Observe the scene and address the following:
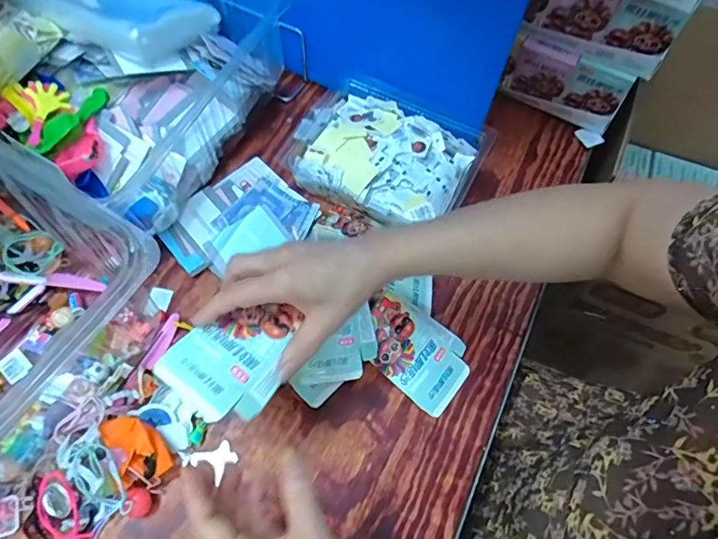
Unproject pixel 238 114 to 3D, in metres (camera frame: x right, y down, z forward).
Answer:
(-0.147, -0.190, 0.597)

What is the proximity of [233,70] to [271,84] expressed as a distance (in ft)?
0.204

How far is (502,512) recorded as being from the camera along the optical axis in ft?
1.567

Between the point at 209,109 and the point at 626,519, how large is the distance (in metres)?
0.517

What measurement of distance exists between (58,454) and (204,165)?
0.335 meters

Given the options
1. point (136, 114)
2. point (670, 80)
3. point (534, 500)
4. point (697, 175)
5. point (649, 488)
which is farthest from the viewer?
point (697, 175)

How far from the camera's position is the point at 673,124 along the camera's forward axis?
2.876 ft

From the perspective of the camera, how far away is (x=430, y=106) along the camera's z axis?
1.961 ft

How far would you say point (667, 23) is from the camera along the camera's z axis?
0.501 metres

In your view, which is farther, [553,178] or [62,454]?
[553,178]

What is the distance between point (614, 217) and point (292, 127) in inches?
17.16

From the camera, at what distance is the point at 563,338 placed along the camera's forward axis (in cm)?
98.5

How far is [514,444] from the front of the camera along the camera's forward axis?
511 mm

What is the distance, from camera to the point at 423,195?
56.9 cm

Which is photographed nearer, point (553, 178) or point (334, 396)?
point (334, 396)

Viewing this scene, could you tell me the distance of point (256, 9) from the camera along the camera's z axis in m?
0.608

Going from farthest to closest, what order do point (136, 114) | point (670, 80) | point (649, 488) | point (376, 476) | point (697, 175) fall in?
point (697, 175)
point (670, 80)
point (136, 114)
point (376, 476)
point (649, 488)

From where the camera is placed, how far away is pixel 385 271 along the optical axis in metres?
0.389

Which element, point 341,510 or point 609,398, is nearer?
point 341,510

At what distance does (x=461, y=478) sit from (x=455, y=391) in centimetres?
8.1

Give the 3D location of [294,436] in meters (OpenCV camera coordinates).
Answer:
(-0.063, 0.164, 0.477)

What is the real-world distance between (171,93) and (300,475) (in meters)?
0.478

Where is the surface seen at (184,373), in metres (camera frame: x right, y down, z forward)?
(-0.129, 0.077, 0.361)
